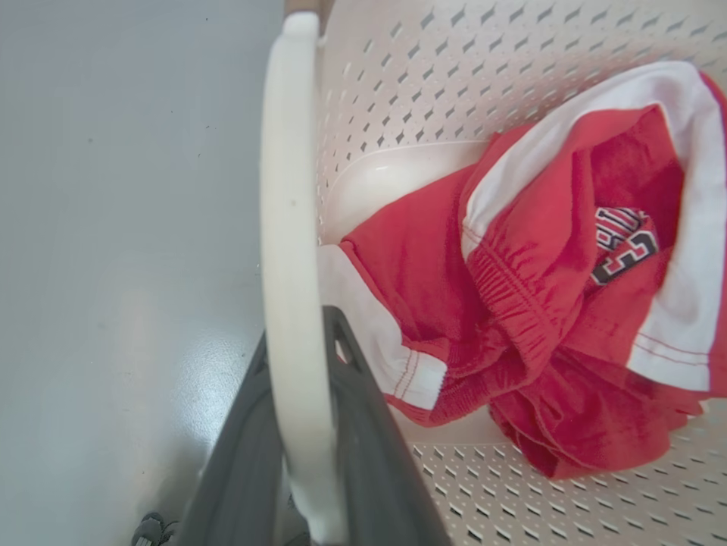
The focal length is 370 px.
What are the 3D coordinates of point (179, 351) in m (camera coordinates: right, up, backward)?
(-0.198, -0.085, -0.379)

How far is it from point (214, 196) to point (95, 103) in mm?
164

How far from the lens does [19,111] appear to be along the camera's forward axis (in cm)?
33.5

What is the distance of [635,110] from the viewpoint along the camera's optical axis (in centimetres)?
18.2

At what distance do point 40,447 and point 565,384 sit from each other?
472mm

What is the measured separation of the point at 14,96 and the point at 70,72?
0.208ft

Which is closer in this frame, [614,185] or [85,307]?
[614,185]

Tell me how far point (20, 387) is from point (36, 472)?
0.092 meters

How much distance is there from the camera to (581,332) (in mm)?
186

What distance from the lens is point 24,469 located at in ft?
1.094

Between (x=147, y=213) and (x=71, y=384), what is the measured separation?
0.196 m

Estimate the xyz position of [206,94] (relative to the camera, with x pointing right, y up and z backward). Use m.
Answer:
(-0.173, 0.198, -0.382)

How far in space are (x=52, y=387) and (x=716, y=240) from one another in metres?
0.519

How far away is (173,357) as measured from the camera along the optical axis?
1.238 feet

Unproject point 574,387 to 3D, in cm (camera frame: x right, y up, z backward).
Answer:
(10.6, -5.8, -20.2)

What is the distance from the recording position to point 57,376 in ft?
1.124

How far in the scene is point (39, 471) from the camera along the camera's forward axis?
1.109 feet

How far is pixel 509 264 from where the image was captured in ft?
0.548

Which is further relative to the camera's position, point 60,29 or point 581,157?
point 60,29

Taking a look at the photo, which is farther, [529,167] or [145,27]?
[145,27]

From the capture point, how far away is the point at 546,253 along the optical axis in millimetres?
166
